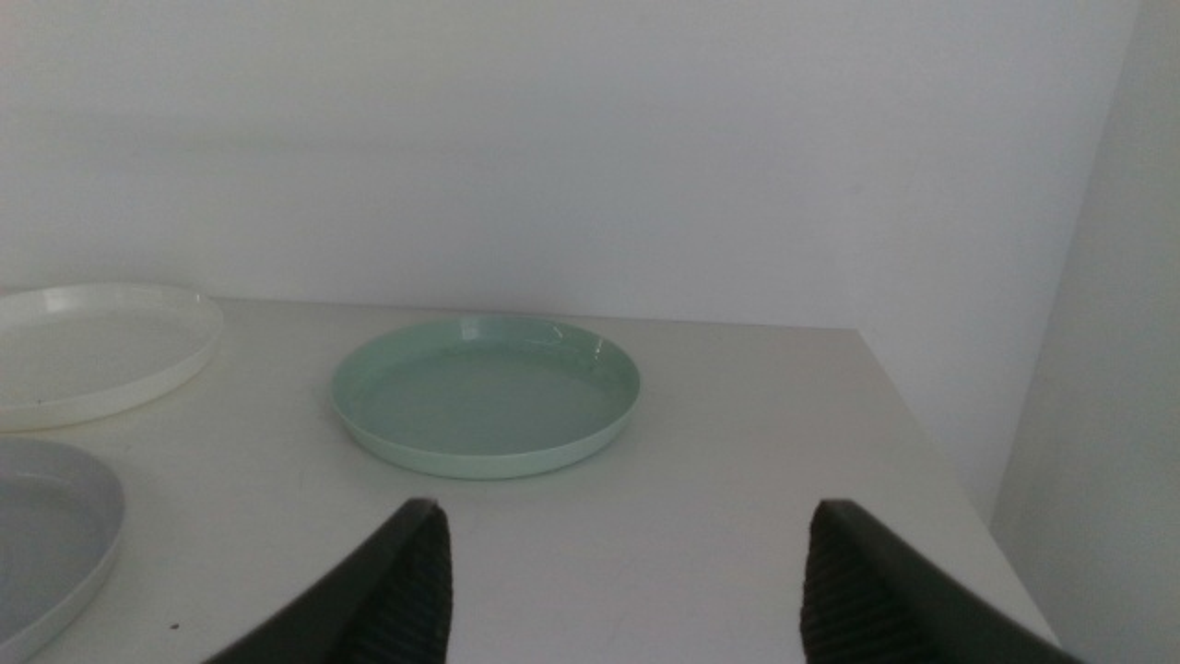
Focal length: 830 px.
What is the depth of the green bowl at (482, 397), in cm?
49.5
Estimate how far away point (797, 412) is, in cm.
52.7
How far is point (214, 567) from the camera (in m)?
0.370
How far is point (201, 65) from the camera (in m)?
0.587
